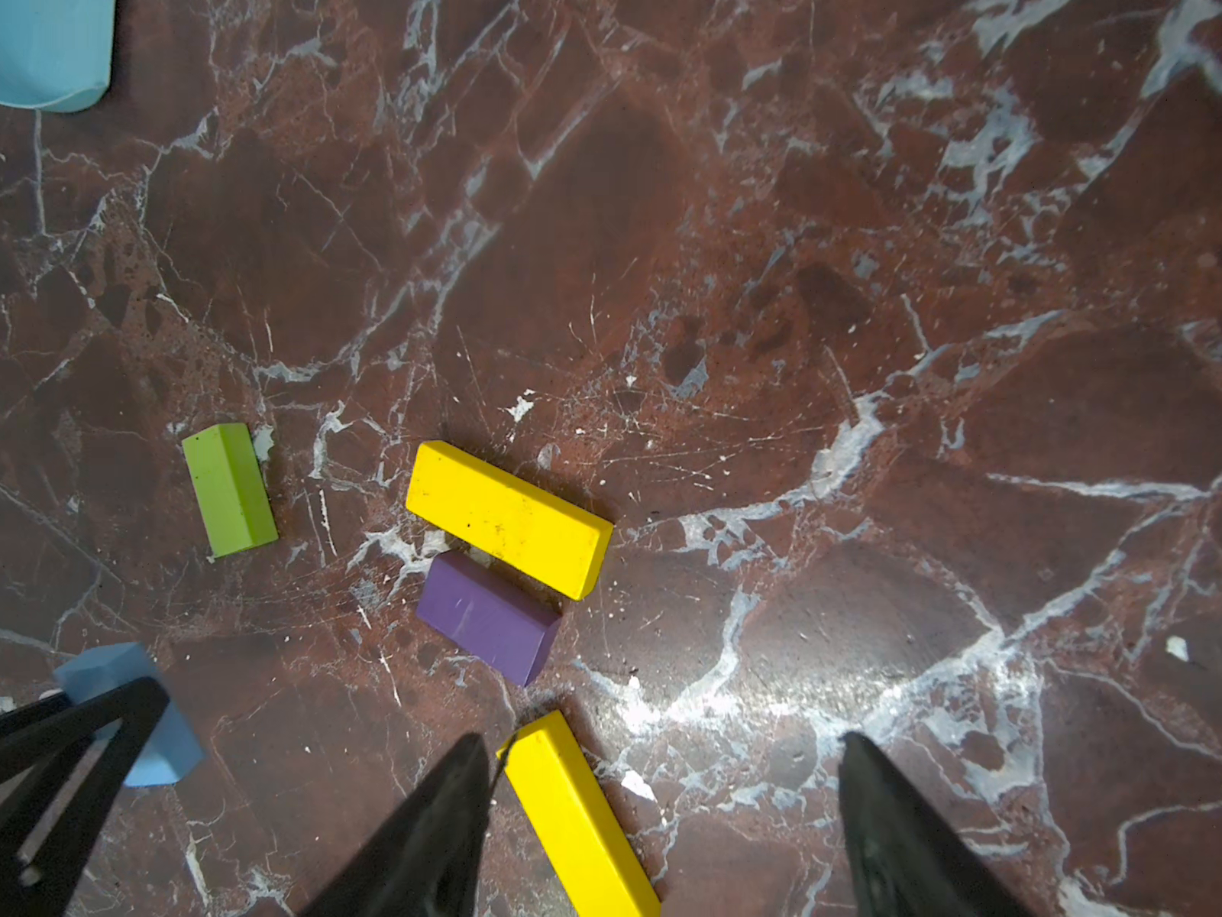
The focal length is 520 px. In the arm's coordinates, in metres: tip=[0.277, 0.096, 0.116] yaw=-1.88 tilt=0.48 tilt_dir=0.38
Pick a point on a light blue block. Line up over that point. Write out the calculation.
Light blue block: pixel (119, 663)
Where the gripper would land: (754, 570)
Gap right in the picture ~ -0.251 m
Gap up in the picture ~ -0.042 m
Picture right, in the arm's axes = (cos(yaw), sin(yaw)) = (cos(-1.88), sin(-1.88)) = (-0.304, -0.953)
Picture up, in the arm's axes = (-sin(yaw), cos(yaw)) = (0.953, -0.304)
Move = gap right * picture right + gap up * picture up = -0.251 * (-0.304, -0.953) + (-0.042) * (0.953, -0.304) = (0.036, 0.252) m
Goal = tip + move = (0.277, 0.096) + (0.036, 0.252) = (0.313, 0.348) m
Distance to move = sqrt(0.036**2 + 0.252**2) = 0.255 m
Lined up to begin with (within 0.02 m)? 0.255 >= 0.02, so no
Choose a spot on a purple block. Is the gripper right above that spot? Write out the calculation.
Purple block: pixel (475, 609)
Where the gripper would land: (754, 570)
Gap right in the picture ~ -0.118 m
Gap up in the picture ~ -0.023 m
Picture right, in the arm's axes = (cos(yaw), sin(yaw)) = (cos(-1.88), sin(-1.88)) = (-0.304, -0.953)
Picture up, in the arm's axes = (-sin(yaw), cos(yaw)) = (0.953, -0.304)
Move = gap right * picture right + gap up * picture up = -0.118 * (-0.304, -0.953) + (-0.023) * (0.953, -0.304) = (0.014, 0.119) m
Goal = tip + move = (0.277, 0.096) + (0.014, 0.119) = (0.291, 0.215) m
Distance to move = sqrt(0.014**2 + 0.119**2) = 0.120 m
Lined up (within 0.02 m)? 0.120 >= 0.02, so no
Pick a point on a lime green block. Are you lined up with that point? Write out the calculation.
Lime green block: pixel (221, 450)
Where the gripper would land: (754, 570)
Gap right in the picture ~ -0.266 m
Gap up in the picture ~ 0.036 m
Picture right, in the arm's axes = (cos(yaw), sin(yaw)) = (cos(-1.88), sin(-1.88)) = (-0.304, -0.953)
Picture up, in the arm's axes = (-sin(yaw), cos(yaw)) = (0.953, -0.304)
Move = gap right * picture right + gap up * picture up = -0.266 * (-0.304, -0.953) + 0.036 * (0.953, -0.304) = (0.115, 0.243) m
Goal = tip + move = (0.277, 0.096) + (0.115, 0.243) = (0.392, 0.339) m
Distance to move = sqrt(0.115**2 + 0.243**2) = 0.269 m
Lined up (within 0.02 m)? 0.269 >= 0.02, so no
